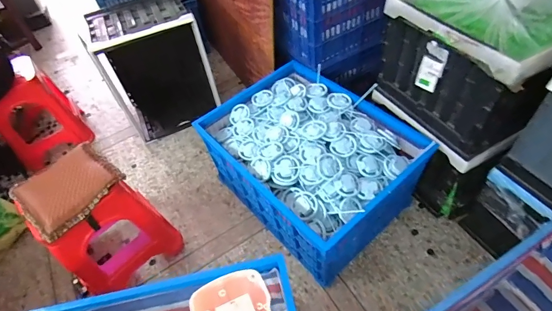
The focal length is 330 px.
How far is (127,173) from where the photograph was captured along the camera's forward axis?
187.5 cm

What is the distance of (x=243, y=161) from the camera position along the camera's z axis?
1.388 metres

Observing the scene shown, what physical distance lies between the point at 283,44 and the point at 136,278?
1.296m

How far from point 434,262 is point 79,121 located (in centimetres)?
208.6

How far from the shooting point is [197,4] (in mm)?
2291

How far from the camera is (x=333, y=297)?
1.358 metres

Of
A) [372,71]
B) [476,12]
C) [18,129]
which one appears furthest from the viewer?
[18,129]

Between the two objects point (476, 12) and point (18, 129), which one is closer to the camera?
point (476, 12)

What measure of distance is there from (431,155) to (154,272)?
4.260 ft

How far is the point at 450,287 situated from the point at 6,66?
7.754 ft

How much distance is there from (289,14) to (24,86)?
1521 mm

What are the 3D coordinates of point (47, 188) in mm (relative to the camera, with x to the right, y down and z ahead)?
(-809, 116, 1175)

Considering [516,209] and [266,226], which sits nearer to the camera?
[516,209]

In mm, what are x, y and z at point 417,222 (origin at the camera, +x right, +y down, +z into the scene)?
(655, 309, 1533)

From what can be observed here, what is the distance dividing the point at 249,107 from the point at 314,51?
402 mm

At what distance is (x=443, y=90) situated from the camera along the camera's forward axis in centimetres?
115.0

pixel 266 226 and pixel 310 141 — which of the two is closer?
pixel 310 141

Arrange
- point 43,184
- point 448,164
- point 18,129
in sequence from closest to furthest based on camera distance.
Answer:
point 43,184 < point 448,164 < point 18,129

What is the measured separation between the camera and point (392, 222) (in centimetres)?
152.8

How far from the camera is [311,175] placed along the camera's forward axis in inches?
50.03

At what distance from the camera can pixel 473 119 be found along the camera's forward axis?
43.31 inches

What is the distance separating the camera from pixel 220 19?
7.159 feet

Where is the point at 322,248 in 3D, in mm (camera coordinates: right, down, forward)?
(151, 303, 1085)
